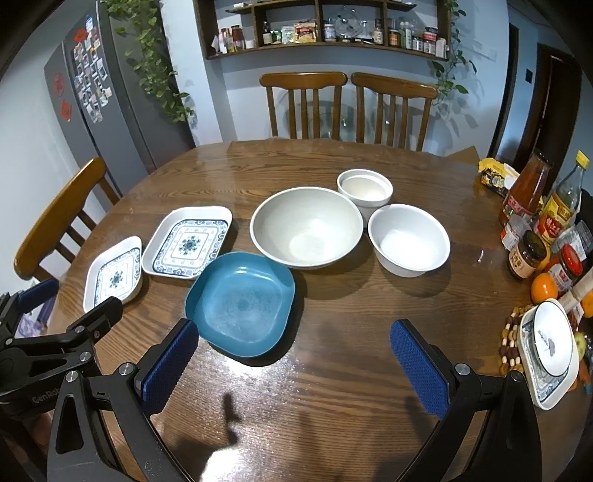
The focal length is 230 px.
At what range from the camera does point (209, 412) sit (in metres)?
0.20

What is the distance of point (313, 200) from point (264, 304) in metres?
0.16

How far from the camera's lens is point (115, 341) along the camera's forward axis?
247 mm

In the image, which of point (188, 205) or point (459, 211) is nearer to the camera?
point (459, 211)

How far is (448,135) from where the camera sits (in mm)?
1045

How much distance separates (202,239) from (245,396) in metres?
0.25

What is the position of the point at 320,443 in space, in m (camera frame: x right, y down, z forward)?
(0.027, 0.190, 0.171)

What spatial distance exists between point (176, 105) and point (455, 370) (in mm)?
1571

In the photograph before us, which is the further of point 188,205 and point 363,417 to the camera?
point 188,205

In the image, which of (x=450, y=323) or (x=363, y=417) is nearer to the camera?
(x=363, y=417)

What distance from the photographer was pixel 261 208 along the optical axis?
307 millimetres

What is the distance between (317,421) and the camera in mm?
187

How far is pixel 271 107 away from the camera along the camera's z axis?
1018mm

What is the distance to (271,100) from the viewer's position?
99.1cm

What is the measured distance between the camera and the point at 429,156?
49.2 cm

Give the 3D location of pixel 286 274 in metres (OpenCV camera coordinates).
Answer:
(-0.009, 0.025, 0.278)

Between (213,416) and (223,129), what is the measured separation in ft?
4.97
